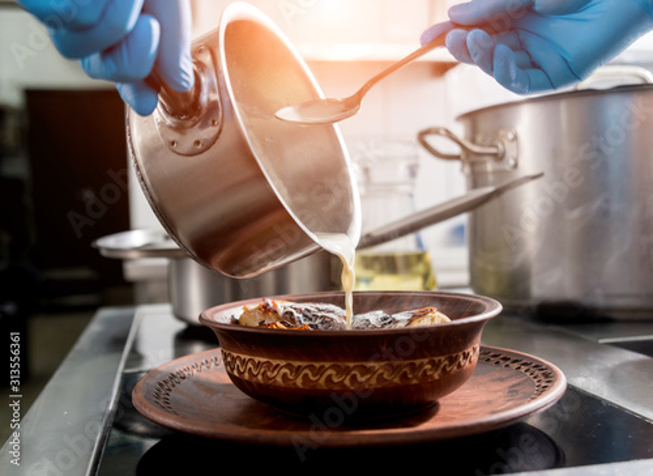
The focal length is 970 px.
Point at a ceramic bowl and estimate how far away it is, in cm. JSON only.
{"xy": [354, 355], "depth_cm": 58.3}
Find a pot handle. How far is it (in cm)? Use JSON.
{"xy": [442, 212], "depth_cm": 88.5}
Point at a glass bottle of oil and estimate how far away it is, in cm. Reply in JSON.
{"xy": [387, 208], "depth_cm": 101.7}
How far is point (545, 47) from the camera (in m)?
0.81
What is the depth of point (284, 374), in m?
0.59
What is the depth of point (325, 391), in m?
0.59
